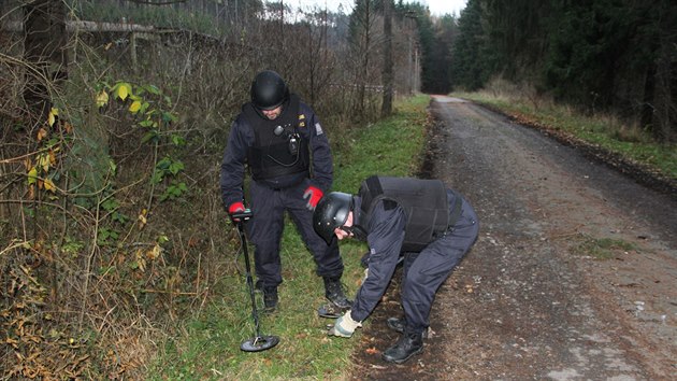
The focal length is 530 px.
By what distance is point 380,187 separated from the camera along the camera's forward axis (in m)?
3.79

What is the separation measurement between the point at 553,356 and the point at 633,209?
4.96 metres

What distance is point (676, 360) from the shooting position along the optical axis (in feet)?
13.4

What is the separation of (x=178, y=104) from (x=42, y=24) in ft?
6.41

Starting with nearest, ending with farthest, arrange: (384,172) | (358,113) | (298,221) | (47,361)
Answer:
(47,361), (298,221), (384,172), (358,113)

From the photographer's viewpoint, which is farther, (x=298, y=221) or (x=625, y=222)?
(x=625, y=222)

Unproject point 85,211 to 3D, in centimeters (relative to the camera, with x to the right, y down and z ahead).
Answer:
(-204, 17, 430)

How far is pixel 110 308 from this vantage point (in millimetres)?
4160

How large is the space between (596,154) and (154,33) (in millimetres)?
10279

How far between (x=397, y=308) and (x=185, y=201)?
95.2 inches

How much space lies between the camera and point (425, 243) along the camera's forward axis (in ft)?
13.1

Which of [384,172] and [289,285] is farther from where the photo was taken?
[384,172]

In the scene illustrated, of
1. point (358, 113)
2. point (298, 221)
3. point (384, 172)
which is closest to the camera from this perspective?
point (298, 221)

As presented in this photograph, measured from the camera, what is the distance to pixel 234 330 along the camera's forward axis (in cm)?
455

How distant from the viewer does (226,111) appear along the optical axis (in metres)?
7.47

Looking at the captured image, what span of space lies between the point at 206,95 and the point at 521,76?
29085mm

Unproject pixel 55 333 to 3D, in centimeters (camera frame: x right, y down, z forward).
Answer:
(-198, 100, 373)

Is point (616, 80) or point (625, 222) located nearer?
point (625, 222)

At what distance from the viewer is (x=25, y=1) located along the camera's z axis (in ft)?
12.6

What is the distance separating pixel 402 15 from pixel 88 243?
93.5 feet

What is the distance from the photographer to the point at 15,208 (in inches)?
155

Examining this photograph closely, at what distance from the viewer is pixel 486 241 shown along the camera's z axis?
273 inches

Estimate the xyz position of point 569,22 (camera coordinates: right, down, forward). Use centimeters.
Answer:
(852, -621, 1973)
